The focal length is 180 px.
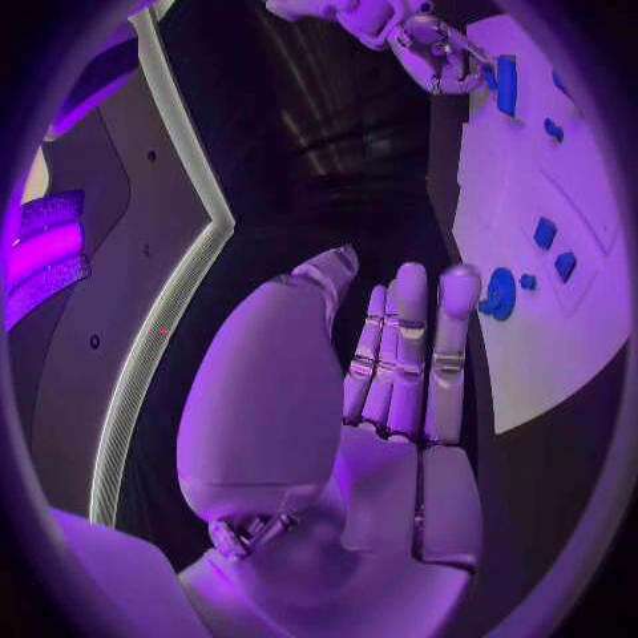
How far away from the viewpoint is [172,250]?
109.4 centimetres

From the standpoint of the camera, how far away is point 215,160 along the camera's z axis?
1282 millimetres

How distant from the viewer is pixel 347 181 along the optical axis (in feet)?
3.671

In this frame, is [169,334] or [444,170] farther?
[169,334]

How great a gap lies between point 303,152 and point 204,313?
118.5 cm

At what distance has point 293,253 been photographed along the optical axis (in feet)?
3.335

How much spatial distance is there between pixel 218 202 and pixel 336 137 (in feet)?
3.732

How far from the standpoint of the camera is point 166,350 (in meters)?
1.052

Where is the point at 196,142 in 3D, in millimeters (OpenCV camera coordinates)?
(-1082, -1213, 1038)

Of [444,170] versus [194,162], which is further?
[194,162]

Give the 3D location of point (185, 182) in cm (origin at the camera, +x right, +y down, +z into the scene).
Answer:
(-112.1, -89.4, 106.6)

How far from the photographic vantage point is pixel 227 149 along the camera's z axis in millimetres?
1223

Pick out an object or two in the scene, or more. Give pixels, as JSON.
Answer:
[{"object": "board", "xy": [532, 346]}]

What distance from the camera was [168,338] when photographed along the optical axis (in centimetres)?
106.9

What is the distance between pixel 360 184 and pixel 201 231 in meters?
1.344

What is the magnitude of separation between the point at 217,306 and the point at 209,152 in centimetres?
127.7

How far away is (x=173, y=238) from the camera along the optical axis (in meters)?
1.087
